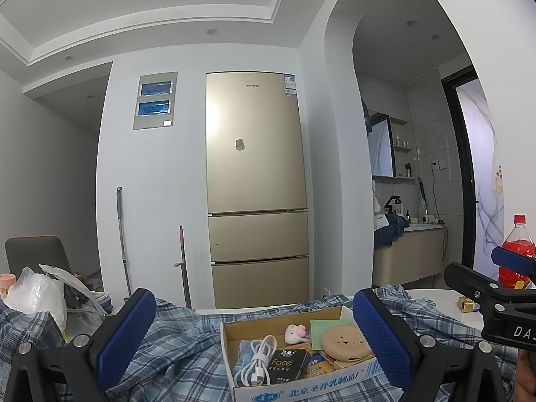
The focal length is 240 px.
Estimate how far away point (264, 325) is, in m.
0.396
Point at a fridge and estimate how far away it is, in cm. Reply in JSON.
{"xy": [258, 227], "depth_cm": 121.1}
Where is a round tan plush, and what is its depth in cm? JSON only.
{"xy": [344, 342], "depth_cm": 29.0}
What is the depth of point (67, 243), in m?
2.478
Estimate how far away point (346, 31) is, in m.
1.200
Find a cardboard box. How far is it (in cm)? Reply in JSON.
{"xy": [247, 398], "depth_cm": 20.9}
